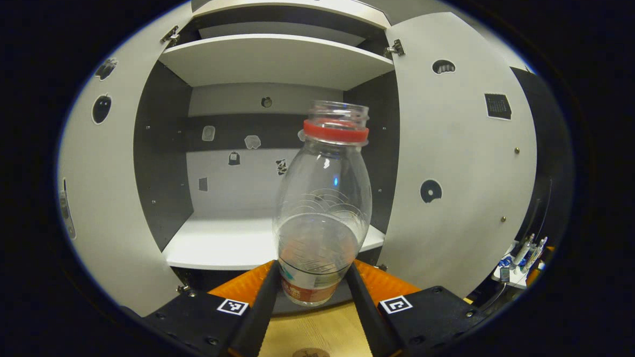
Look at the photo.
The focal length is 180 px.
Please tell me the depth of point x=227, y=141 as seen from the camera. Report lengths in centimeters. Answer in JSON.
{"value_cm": 43.2}

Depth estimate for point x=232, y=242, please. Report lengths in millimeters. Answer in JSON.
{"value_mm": 304}

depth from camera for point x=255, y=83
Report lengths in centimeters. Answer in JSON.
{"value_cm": 42.4}

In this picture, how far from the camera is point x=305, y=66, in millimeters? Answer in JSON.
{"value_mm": 337}

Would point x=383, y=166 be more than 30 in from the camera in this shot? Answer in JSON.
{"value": false}

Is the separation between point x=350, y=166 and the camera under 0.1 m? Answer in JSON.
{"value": true}

